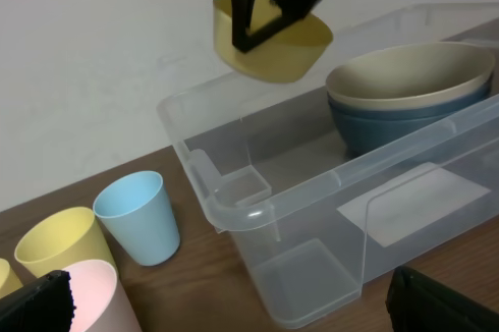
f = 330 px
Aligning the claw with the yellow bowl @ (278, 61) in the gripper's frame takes 4.2 cm to the right and 3.5 cm up.
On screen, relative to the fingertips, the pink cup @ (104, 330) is lower.
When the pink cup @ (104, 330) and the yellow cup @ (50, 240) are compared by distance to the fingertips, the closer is the pink cup.
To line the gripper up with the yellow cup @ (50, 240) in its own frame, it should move 18.0 cm to the left and 14.5 cm down.
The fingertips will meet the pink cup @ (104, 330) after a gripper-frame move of 7.8 cm to the left, 11.9 cm down and 7.7 cm forward.
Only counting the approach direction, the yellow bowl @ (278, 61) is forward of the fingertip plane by 19.3 cm.
